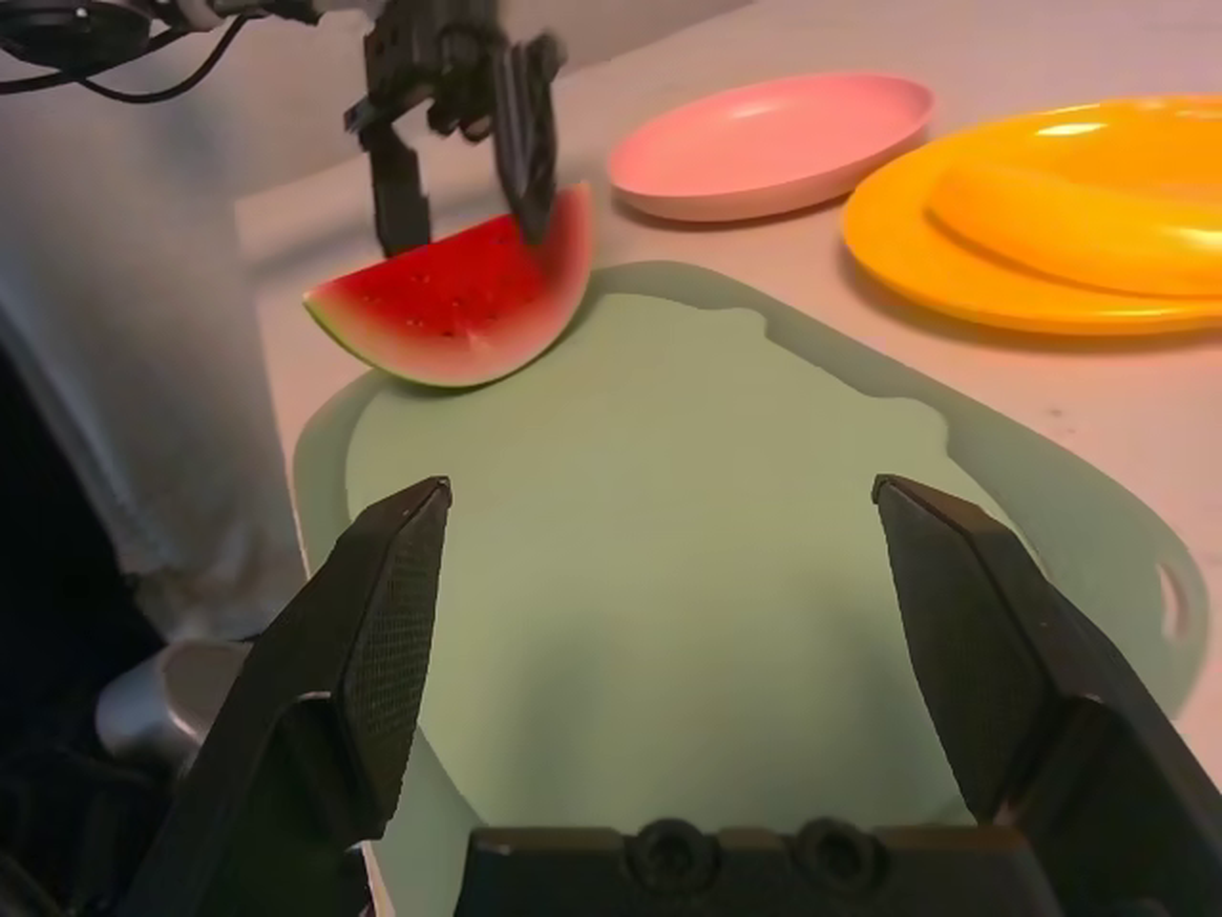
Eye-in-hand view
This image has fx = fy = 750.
Versus the pink plate at pixel (783, 144), is the seed-dotted red watermelon wedge further right or further left in the image?
left

the move from the mint green plate at pixel (673, 639) to the pink plate at pixel (783, 144) in camera left/right, up/down, forward/back? Give it in centimeters.
right: 8.8, up: 23.5, forward: 23.1

Looking at this image, is the seed-dotted red watermelon wedge too wide for a gripper whose fingers open to 5 cm?
yep

